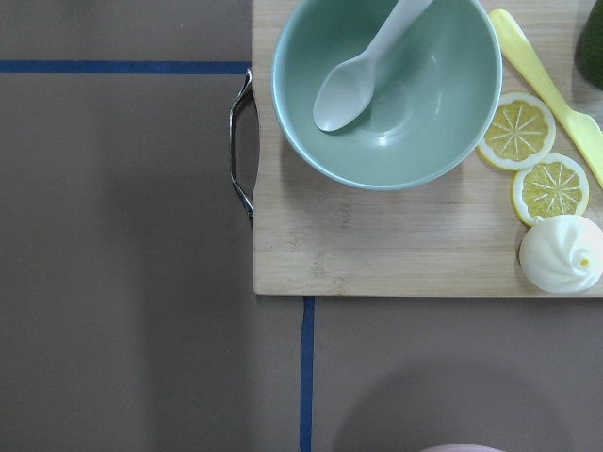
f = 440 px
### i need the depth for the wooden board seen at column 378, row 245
33.7 centimetres

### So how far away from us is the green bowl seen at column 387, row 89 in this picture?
30.9 centimetres

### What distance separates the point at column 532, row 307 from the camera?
34.8 centimetres

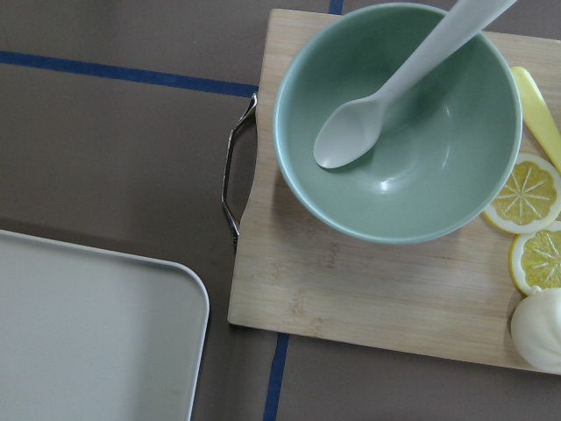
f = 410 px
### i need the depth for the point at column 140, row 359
32.2 centimetres

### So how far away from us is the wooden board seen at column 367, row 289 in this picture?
29.9 centimetres

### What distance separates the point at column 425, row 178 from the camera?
26.6 centimetres

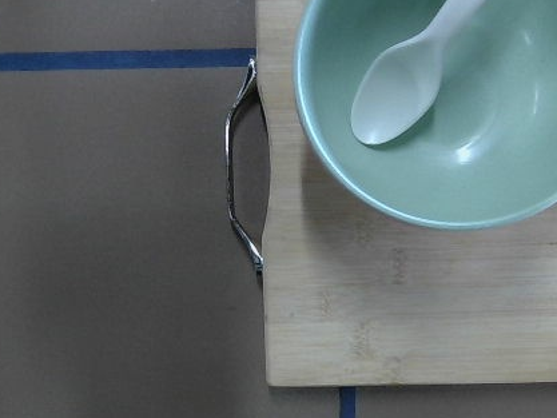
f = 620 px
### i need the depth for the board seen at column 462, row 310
31.9 centimetres

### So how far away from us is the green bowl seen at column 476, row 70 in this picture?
30.0 centimetres

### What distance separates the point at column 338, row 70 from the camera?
28.9 centimetres

